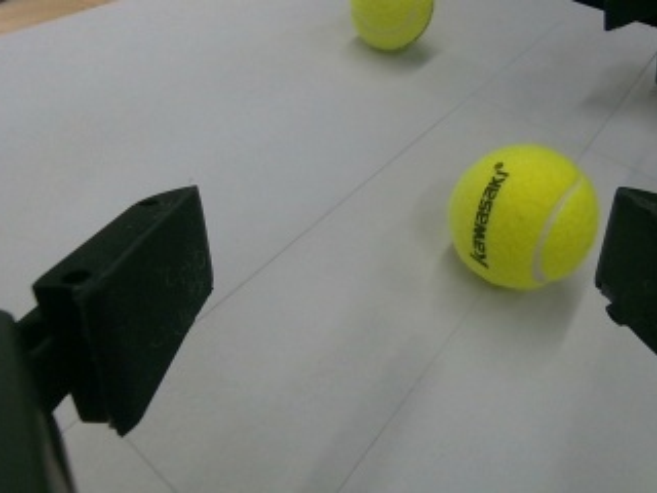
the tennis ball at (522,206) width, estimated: 6.2 centimeters
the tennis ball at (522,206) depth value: 18.2 centimeters
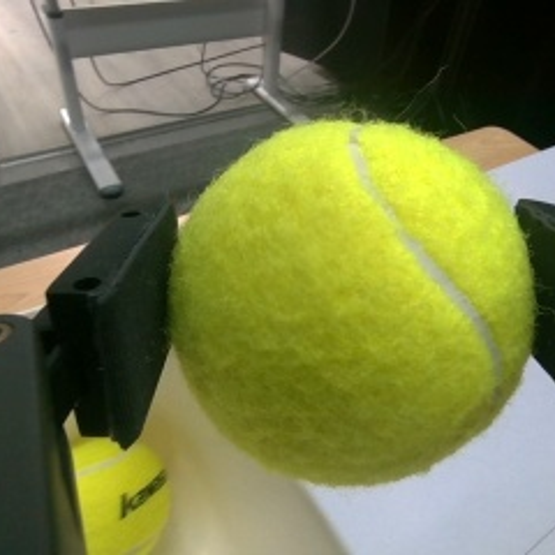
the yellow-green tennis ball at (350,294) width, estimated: 6.7 centimeters
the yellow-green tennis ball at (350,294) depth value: 7.7 centimeters
